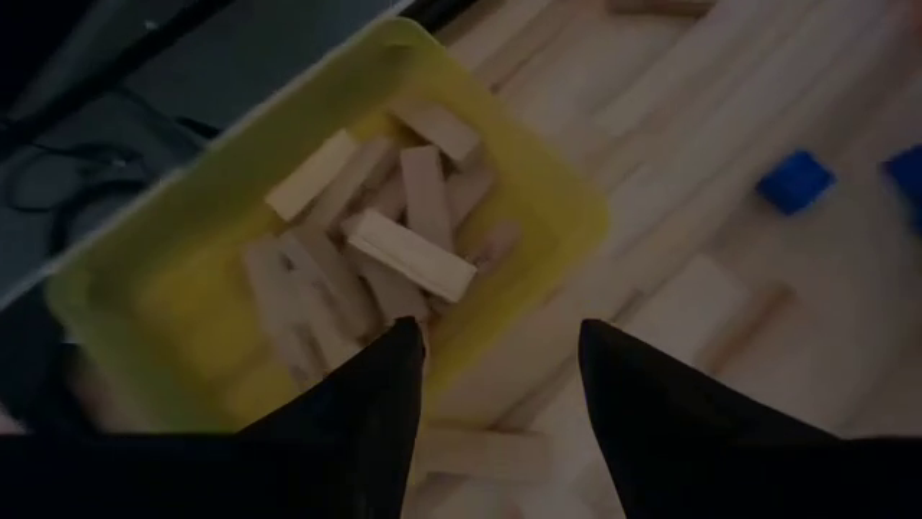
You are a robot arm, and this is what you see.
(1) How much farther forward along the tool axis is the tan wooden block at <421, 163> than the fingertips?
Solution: ~20.1 cm.
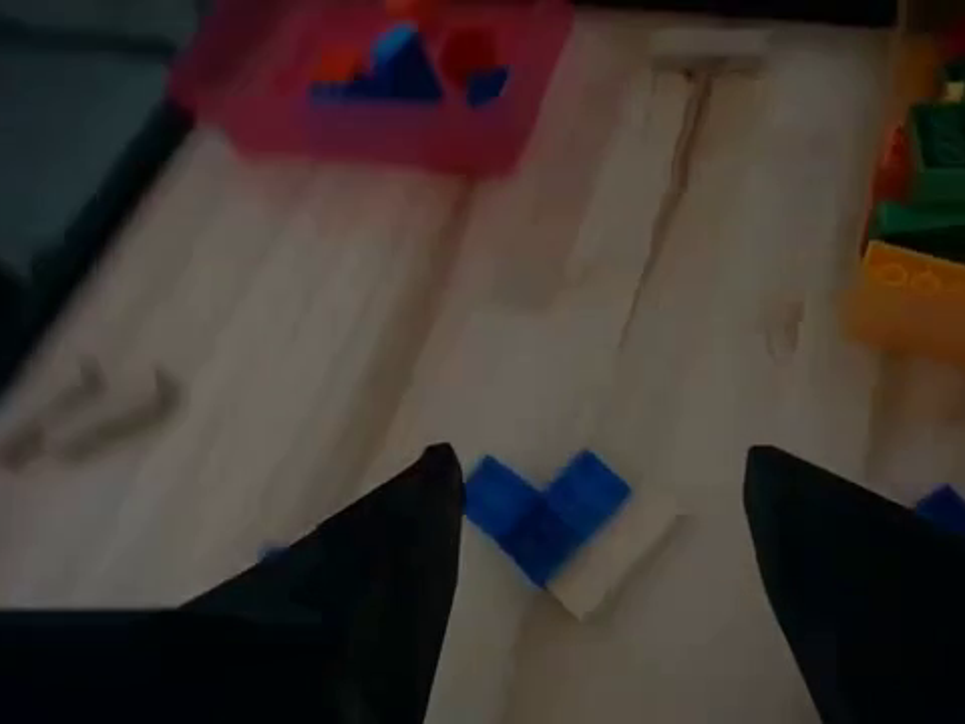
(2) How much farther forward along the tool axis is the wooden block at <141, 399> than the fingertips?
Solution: ~27.6 cm.
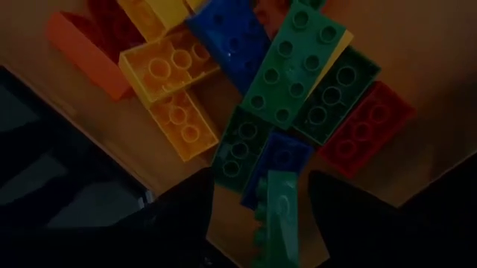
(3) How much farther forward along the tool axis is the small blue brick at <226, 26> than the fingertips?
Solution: ~5.3 cm.
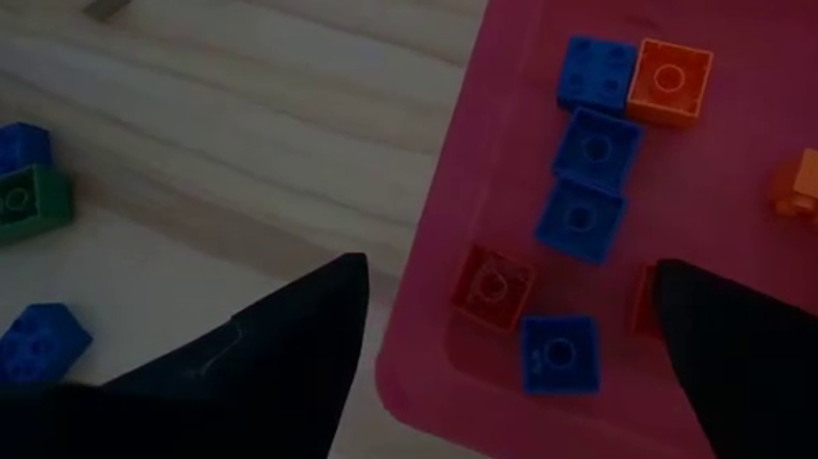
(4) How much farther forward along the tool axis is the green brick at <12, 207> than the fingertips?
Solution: ~17.6 cm.
